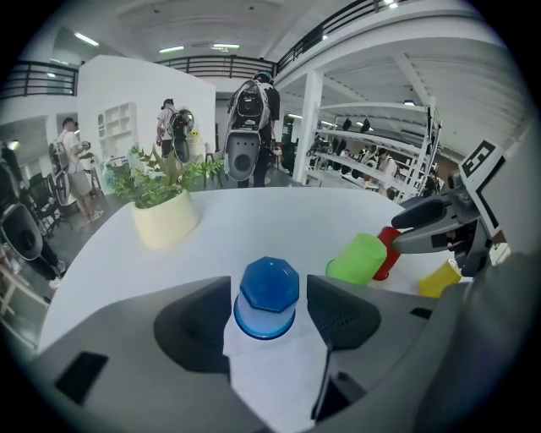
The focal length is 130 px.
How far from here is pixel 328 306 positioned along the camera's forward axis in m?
0.064

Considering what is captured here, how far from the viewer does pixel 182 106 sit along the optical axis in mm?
2166

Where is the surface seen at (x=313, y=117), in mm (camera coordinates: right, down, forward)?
(913, -1982, 2231)

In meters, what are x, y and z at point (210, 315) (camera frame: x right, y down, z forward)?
(-0.037, 0.067, 0.065)

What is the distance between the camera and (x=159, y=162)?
0.176 m

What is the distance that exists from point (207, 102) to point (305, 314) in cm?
388.0

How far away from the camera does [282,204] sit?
14.45 inches

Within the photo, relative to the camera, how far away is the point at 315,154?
94.62 inches

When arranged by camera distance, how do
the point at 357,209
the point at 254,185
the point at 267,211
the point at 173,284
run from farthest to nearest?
the point at 254,185 > the point at 357,209 > the point at 267,211 > the point at 173,284

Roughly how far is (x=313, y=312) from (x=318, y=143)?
9.494 feet

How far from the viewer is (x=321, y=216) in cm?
33.0

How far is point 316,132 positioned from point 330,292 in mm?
2980

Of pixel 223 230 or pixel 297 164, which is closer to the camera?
pixel 223 230

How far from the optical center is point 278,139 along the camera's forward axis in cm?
534.2

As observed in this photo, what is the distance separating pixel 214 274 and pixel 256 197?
10.33 inches

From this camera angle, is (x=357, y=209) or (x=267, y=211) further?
(x=357, y=209)

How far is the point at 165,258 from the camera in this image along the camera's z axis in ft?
0.577
